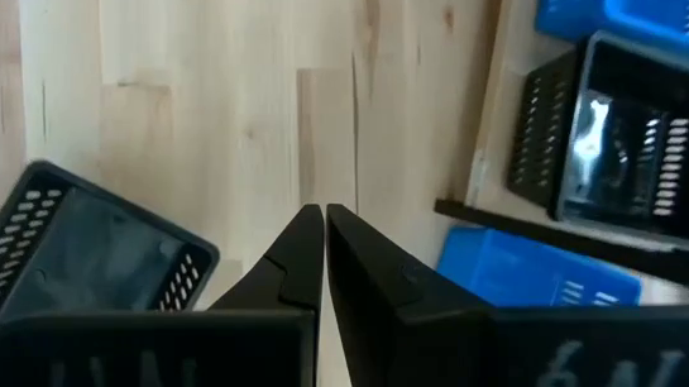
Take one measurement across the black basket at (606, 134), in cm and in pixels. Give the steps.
Physical size ≈ 12.1 cm
Edges: (600, 224), (634, 44)
Size in pixels = √((634 - 600)² + (224 - 44)²) = 183 px
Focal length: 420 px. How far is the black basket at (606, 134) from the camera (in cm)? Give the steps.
Distance = focal length · physical size / size in pixels = 420 · 12.1 / 183 = 27.8 cm
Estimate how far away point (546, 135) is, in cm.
26.3
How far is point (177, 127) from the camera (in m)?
0.27
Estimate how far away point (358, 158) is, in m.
0.31
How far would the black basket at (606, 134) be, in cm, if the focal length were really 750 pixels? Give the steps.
Distance = focal length · physical size / size in pixels = 750 · 12.1 / 183 = 49.6 cm
